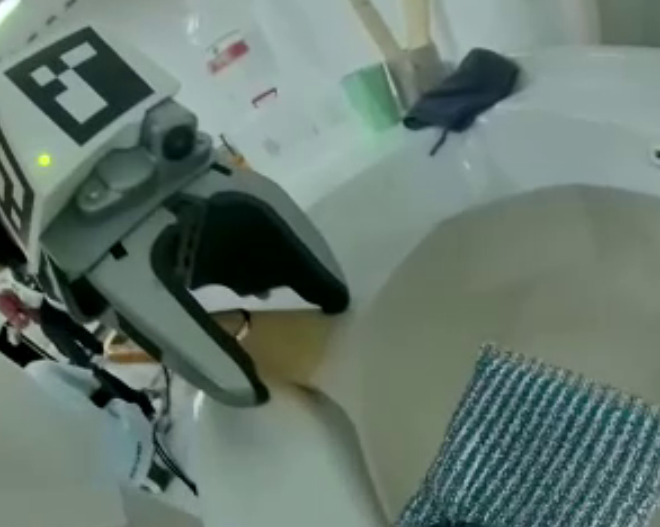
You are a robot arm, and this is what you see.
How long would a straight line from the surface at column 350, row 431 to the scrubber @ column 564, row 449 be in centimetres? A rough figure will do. 10 centimeters.
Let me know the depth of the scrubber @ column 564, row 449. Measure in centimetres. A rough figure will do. 8 centimeters.
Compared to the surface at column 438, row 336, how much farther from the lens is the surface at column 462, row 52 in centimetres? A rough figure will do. 30 centimeters.
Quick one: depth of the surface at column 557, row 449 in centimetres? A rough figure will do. 8 centimeters.
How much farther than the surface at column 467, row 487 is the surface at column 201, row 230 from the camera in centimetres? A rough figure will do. 12 centimeters.
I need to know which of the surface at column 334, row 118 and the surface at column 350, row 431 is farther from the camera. The surface at column 334, row 118.
